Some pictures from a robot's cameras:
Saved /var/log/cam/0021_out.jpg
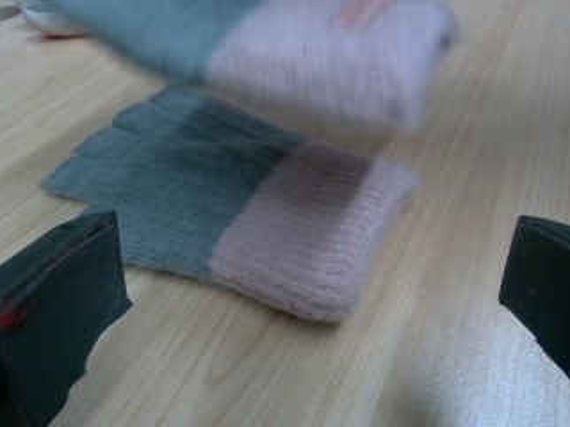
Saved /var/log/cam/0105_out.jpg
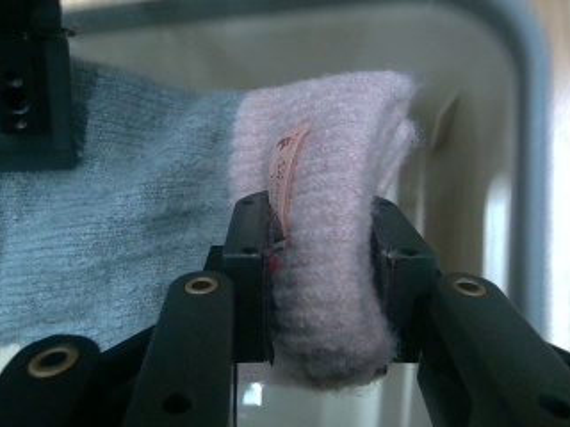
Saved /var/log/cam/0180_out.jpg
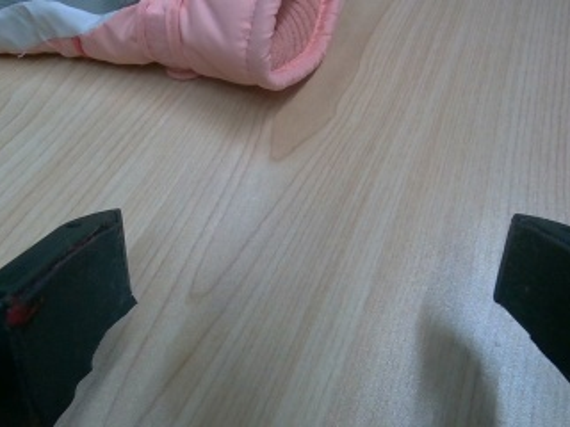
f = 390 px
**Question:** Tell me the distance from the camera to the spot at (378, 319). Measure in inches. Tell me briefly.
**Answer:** Roughly 4.3 inches.

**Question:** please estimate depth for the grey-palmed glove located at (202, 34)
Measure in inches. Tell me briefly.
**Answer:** Maybe 5.6 inches.

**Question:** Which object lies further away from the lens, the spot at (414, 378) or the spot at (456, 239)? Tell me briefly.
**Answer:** The spot at (456, 239), I'd say.

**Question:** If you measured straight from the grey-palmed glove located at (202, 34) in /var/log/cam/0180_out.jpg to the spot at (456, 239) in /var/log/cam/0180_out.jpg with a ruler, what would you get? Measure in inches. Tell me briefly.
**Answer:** About 4.5 inches apart.

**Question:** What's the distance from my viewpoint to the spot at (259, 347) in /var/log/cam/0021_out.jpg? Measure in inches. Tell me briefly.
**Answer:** That's 5.0 inches.

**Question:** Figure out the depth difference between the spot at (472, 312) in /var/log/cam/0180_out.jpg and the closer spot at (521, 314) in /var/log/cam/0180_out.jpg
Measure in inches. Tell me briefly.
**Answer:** The gap is 1.1 inches.

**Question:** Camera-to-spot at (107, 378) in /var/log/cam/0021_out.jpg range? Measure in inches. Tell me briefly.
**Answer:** It's roughly 4.7 inches from the lens.

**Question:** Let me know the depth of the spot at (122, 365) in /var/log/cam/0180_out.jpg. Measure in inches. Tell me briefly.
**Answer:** Roughly 4.2 inches from the viewpoint.

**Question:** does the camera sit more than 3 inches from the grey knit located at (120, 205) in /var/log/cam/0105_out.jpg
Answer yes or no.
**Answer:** yes

